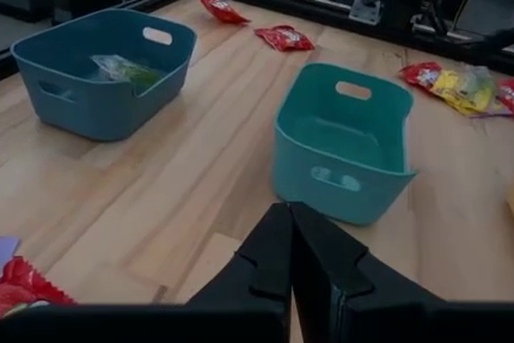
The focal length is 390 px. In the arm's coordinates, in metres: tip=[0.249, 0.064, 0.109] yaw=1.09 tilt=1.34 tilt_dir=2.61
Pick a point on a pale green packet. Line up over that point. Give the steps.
Pale green packet: at (121, 69)
Spot straight below the gripper: below the picture
Error right in the picture ≈ -0.114 m
Error up in the picture ≈ 0.254 m
Picture right, in the arm's axes = (cos(yaw), sin(yaw)) = (cos(1.09), sin(1.09)) = (0.462, 0.887)
Picture up, in the arm's axes = (-sin(yaw), cos(yaw)) = (-0.887, 0.462)
Move = error right · picture right + error up · picture up = -0.114 · (0.462, 0.887) + 0.254 · (-0.887, 0.462) = (-0.278, 0.016) m
New position = tip + move = (0.249, 0.064) + (-0.278, 0.016) = (-0.029, 0.080) m
Length of the move = √((-0.278)² + 0.016²) = 0.278 m
Lined up to begin with (within 0.02 m)? 0.278 ≥ 0.02, so no
